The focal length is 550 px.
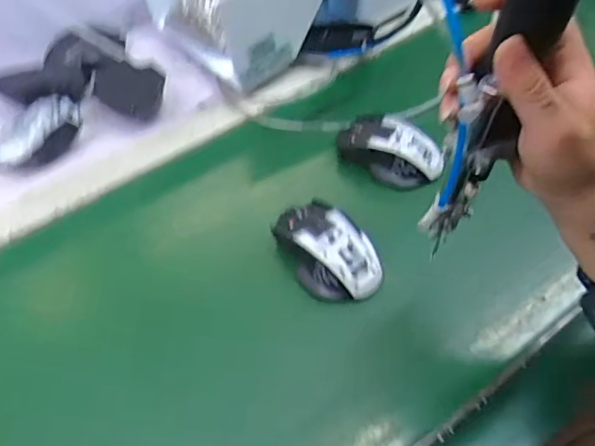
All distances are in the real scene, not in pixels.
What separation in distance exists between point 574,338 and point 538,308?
0.133 ft

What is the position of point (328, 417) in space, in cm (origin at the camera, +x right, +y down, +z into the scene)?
(4.0, 25.1, 70.9)

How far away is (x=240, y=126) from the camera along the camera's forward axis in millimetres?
660

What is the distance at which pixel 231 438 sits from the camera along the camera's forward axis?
685 millimetres

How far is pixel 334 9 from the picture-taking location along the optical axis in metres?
0.75

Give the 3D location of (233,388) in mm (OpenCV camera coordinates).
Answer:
(-81, 210, 697)

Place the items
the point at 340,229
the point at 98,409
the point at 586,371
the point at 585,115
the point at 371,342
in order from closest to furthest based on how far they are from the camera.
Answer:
the point at 585,115, the point at 586,371, the point at 340,229, the point at 98,409, the point at 371,342

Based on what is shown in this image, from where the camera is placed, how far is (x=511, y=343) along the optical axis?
485mm

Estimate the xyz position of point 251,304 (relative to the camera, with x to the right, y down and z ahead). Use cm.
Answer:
(-5.8, 10.4, 70.1)

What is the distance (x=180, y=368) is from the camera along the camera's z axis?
0.68 m

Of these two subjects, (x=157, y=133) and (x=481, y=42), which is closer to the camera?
(x=481, y=42)

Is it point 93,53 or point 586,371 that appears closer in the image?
point 586,371

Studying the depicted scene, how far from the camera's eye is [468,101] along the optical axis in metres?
0.28

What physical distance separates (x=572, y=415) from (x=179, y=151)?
0.48 metres

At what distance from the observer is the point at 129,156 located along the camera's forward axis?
645 millimetres

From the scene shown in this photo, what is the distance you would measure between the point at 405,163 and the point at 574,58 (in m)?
0.28

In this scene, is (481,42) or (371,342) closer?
(481,42)

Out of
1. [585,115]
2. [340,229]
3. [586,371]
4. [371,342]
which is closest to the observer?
[585,115]

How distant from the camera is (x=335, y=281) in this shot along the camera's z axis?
49.3 cm

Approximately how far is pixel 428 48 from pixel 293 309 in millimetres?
394

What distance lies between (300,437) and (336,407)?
5.9 centimetres

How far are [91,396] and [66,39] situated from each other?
441 mm

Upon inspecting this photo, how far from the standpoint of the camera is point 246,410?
69.6cm
